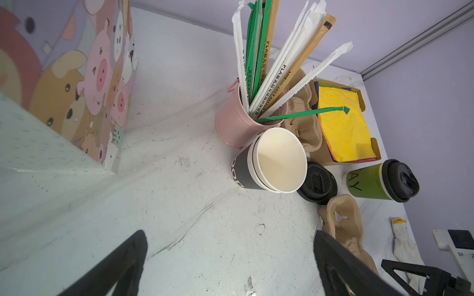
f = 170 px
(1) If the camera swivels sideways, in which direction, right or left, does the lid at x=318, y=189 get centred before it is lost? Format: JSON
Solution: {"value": "right"}
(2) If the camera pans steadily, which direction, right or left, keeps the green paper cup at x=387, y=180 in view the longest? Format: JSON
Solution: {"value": "right"}
